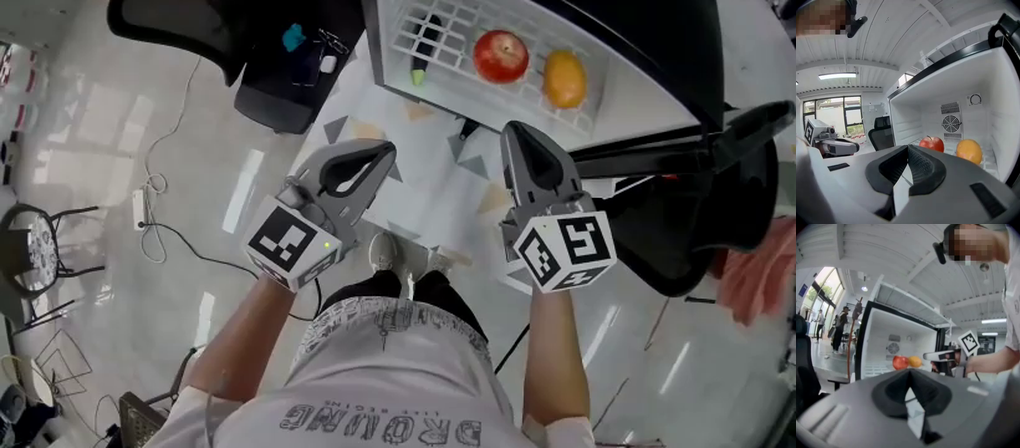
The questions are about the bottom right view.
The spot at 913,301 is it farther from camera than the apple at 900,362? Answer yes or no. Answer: yes
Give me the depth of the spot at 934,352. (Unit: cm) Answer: 19.0 cm
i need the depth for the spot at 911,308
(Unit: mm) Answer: 1330 mm
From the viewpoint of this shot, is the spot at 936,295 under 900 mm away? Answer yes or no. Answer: no
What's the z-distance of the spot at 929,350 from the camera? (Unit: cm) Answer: 41.0 cm
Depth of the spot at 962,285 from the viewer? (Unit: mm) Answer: 1261 mm
